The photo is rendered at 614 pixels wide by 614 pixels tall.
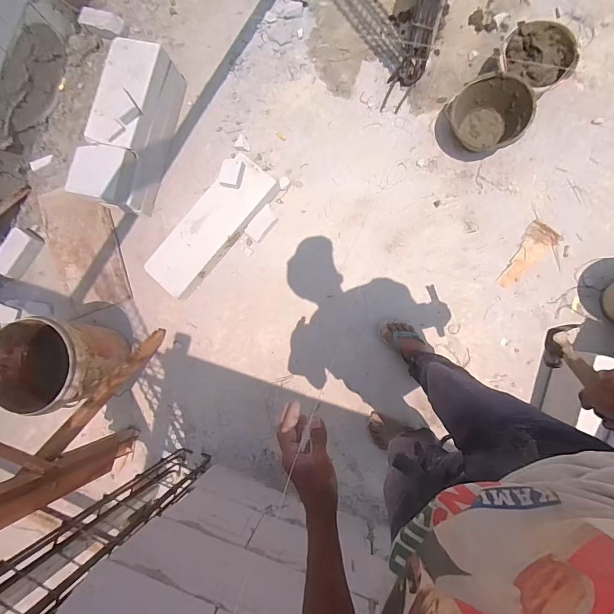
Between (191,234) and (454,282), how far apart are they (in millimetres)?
987

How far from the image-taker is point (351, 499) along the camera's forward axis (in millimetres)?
1281

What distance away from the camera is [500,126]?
127.3cm

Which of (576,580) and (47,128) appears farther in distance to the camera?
(47,128)

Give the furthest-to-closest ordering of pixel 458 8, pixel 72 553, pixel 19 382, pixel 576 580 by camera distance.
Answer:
pixel 458 8, pixel 19 382, pixel 72 553, pixel 576 580

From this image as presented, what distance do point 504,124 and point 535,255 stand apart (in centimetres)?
46.6

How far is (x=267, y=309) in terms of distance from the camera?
4.586 ft

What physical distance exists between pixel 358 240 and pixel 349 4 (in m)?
0.940

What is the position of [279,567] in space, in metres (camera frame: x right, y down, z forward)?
(-0.067, 0.630, 0.891)

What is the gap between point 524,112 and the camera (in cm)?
124.5

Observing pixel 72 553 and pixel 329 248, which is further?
pixel 329 248

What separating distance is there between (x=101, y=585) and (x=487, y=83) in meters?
1.700

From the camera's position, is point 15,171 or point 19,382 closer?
point 19,382

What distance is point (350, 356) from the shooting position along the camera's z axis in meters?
1.353

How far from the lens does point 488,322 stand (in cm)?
129.5

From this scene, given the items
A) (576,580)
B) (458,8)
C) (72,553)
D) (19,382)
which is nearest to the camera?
(576,580)

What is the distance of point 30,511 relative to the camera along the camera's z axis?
0.970 meters

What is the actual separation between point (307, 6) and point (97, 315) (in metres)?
1.477

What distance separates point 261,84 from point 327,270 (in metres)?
0.800

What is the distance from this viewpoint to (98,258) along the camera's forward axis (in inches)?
57.40

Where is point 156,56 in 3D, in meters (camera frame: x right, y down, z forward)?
(-0.520, -0.867, 1.274)

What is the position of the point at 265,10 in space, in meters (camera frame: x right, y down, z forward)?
(-0.165, -1.174, 1.456)

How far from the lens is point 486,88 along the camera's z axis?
1.215 metres
